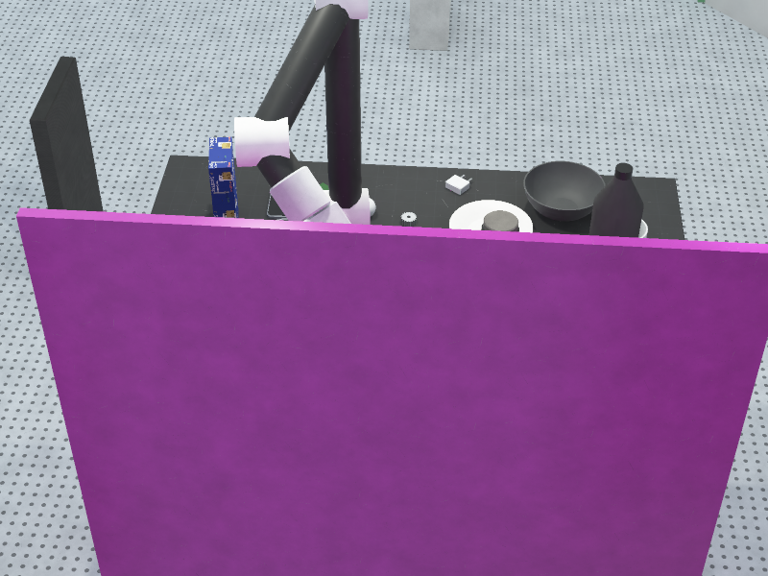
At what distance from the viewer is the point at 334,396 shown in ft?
6.777

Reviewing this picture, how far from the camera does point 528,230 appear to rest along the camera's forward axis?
8.435 ft

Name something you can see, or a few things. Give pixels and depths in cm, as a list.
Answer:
- bowl (563, 189): 268.3 cm
- plug (458, 184): 268.5 cm

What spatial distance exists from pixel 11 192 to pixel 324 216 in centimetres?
247.0

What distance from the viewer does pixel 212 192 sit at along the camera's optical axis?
2.484 m

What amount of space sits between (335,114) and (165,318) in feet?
1.576

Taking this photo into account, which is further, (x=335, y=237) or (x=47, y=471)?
(x=47, y=471)

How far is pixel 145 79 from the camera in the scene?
474.3 centimetres

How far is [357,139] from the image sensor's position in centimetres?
224.6

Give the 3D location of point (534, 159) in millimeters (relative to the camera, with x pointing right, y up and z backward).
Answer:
(508, 434, -4376)

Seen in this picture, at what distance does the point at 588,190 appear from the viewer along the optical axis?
265.9cm

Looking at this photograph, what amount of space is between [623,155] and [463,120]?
22.59 inches

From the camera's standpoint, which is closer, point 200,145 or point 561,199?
point 561,199

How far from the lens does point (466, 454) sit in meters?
2.134

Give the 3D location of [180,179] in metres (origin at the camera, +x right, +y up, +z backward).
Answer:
(-0.430, 0.230, -2.726)

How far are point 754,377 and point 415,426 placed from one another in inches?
21.11

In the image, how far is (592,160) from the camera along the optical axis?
437.3cm

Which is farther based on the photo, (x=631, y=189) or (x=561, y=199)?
(x=561, y=199)
